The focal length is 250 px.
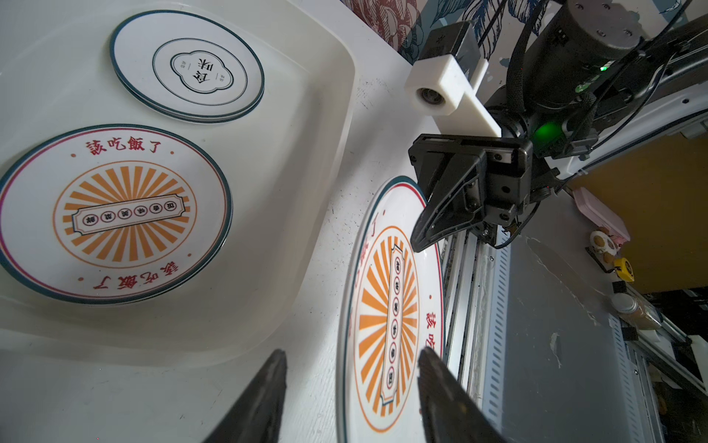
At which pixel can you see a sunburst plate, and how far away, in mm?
(114, 214), 247 mm

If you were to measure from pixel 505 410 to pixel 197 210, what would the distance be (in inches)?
20.04

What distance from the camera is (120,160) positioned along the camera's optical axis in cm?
26.7

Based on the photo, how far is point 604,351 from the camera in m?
0.548

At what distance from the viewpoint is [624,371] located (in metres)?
0.553

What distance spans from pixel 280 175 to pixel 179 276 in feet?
0.578

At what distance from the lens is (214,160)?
0.331 meters

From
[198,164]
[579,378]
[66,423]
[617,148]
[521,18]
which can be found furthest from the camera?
[521,18]

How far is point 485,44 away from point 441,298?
0.657 meters

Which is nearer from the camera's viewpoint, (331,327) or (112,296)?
(112,296)

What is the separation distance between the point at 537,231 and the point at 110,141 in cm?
80.8

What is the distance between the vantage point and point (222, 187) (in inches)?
11.60

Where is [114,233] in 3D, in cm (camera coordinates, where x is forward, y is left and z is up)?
(24.2, 23.1, -1.6)

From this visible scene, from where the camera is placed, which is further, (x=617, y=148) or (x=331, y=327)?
(x=617, y=148)

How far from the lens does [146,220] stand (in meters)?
0.257

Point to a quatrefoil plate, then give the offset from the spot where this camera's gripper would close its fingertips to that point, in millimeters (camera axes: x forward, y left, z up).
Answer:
(188,65), offset (255, 229, 248)

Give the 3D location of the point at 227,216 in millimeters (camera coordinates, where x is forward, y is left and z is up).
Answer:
(283, 141, -1)

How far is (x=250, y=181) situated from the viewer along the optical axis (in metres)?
0.343

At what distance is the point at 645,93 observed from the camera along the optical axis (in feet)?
0.761
